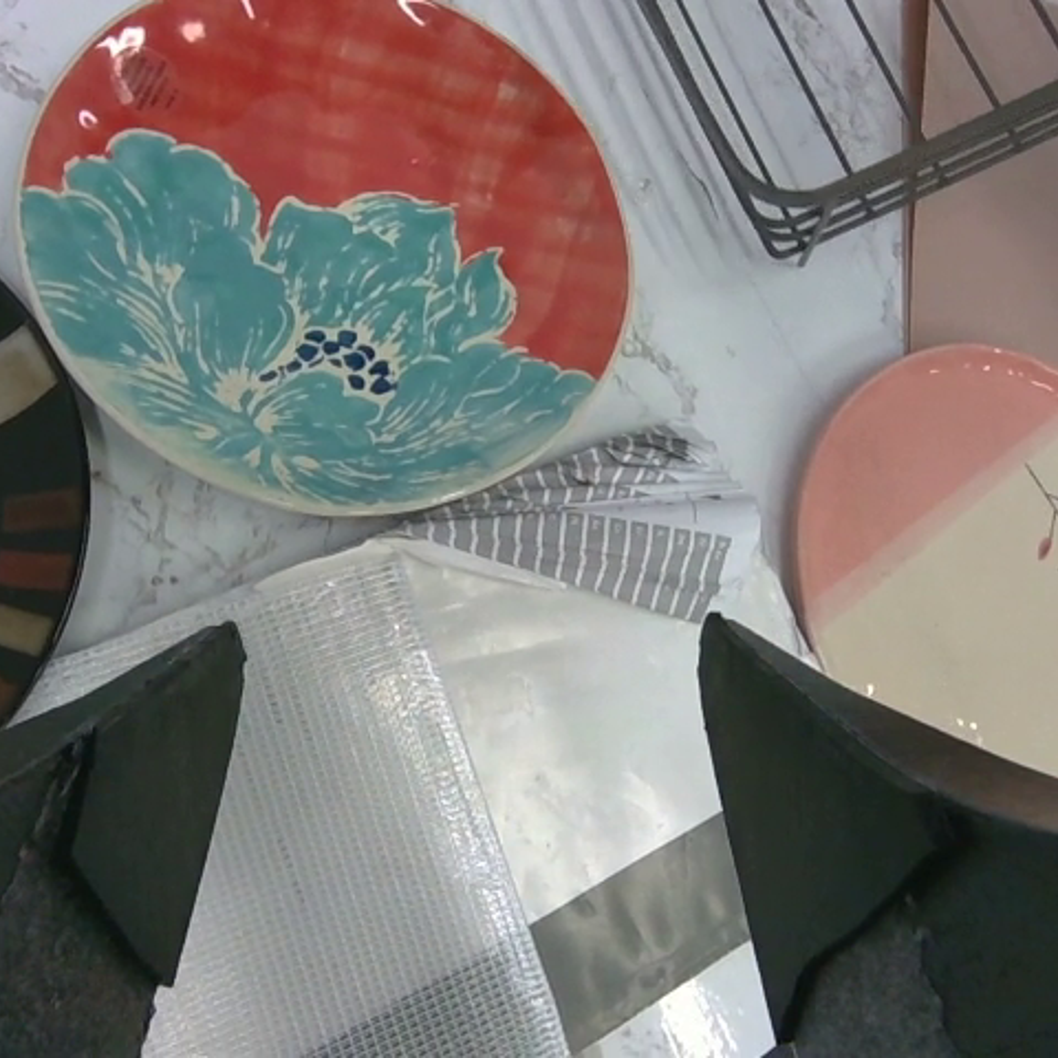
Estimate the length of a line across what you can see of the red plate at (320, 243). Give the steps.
Actual span ≈ 21.3 cm
Opposite edges: (23, 257), (629, 257)
Span in pixels = 629 - 23 = 606 px
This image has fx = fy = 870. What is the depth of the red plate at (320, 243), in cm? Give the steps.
Distance = focal length · actual span / span in pixels = 870 · 21.3 / 606 = 30.6 cm
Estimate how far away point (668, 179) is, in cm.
38.0
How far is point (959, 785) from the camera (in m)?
0.076
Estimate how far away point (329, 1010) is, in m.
0.260
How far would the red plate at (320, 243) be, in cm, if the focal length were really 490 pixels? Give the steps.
Distance = focal length · actual span / span in pixels = 490 · 21.3 / 606 = 17.2 cm
